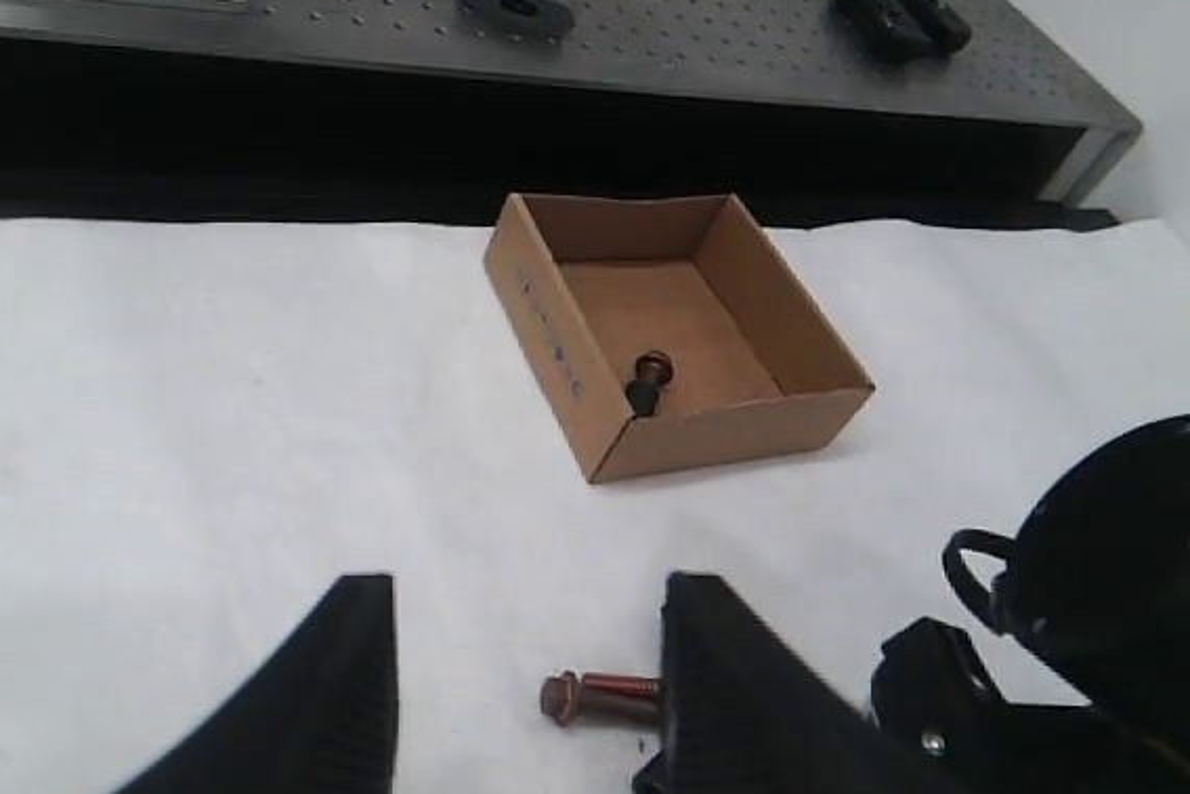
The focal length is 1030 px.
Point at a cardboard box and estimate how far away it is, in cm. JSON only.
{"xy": [548, 341], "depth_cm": 50.1}
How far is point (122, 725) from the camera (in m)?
0.344
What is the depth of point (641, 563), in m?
0.458
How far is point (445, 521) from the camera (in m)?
0.440
